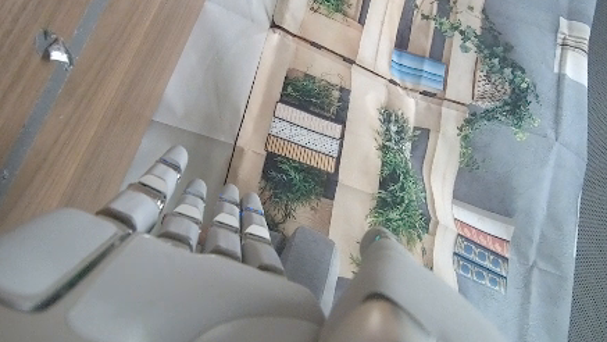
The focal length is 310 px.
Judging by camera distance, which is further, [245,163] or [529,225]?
[529,225]

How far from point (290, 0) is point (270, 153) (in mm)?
305

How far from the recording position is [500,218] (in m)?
0.674

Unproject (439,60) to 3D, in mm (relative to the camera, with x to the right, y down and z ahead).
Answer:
(296, -223, 716)

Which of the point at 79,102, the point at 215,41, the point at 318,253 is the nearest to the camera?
the point at 79,102

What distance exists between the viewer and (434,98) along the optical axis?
0.693 meters

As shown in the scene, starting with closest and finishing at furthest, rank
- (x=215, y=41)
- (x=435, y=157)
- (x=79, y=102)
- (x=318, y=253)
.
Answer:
(x=79, y=102) < (x=318, y=253) < (x=215, y=41) < (x=435, y=157)

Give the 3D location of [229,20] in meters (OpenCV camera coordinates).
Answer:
(-0.137, -0.255, 0.570)

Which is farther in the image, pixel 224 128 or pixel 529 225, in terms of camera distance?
pixel 529 225

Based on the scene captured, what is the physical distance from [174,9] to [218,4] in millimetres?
175

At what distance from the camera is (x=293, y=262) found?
482 millimetres

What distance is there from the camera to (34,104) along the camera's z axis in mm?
203

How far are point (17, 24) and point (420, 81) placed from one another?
680 millimetres

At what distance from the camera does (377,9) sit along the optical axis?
0.696 meters

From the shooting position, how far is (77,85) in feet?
0.812

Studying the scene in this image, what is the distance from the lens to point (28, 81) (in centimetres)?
18.9

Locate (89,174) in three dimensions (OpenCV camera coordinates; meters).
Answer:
(-0.243, 0.004, 0.332)

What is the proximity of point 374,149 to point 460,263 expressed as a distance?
26.2 cm

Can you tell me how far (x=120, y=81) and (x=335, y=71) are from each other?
40.7 centimetres

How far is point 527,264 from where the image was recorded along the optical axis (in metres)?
0.674

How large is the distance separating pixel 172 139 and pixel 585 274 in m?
1.575

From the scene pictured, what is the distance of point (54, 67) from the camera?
0.210 metres

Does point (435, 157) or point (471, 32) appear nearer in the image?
point (435, 157)
